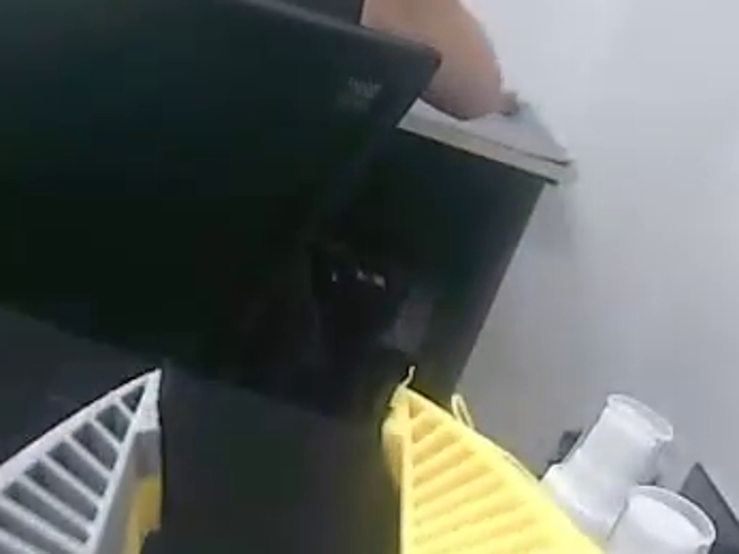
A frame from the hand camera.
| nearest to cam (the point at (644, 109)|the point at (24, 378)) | the point at (24, 378) |
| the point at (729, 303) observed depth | 1.36 meters |
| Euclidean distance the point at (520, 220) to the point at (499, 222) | 0.03 meters |
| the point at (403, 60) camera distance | 0.64 meters |
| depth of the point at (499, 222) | 1.63 meters |
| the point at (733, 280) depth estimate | 1.36 meters |
